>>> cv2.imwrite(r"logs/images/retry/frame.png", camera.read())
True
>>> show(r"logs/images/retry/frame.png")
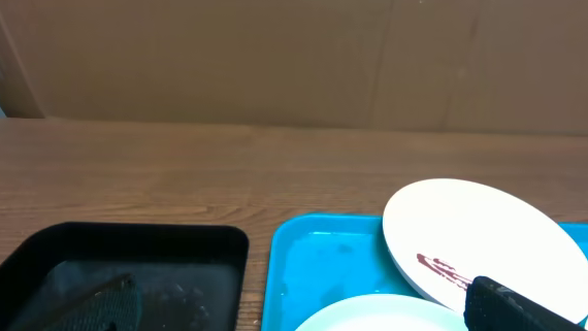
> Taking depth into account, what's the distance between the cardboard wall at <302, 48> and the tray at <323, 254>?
353 mm.
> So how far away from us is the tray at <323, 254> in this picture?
334 mm.
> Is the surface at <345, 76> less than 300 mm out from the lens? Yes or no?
No.
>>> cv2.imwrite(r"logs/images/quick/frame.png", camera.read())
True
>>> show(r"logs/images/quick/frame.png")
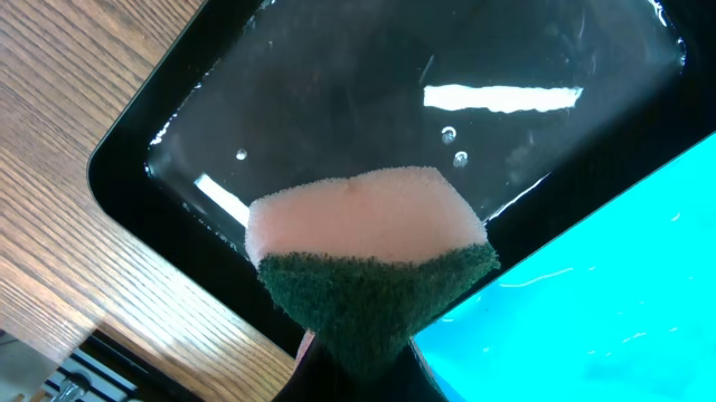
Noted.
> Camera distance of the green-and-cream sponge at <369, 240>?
71 mm.
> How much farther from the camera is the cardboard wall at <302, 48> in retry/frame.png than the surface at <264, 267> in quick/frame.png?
482 mm.
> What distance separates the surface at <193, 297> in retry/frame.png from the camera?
284 mm.
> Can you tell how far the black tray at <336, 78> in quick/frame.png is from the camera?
191 mm.
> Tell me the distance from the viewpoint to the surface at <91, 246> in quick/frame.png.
244 mm.
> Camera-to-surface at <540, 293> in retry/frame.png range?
291 mm.
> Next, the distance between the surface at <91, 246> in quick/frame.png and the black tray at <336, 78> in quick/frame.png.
202 mm.
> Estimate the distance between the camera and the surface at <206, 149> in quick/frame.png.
208 mm.
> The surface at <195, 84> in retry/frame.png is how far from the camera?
587 mm.
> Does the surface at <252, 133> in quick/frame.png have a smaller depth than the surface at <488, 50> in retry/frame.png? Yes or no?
Yes.
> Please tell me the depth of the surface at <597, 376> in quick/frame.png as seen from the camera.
260 mm.
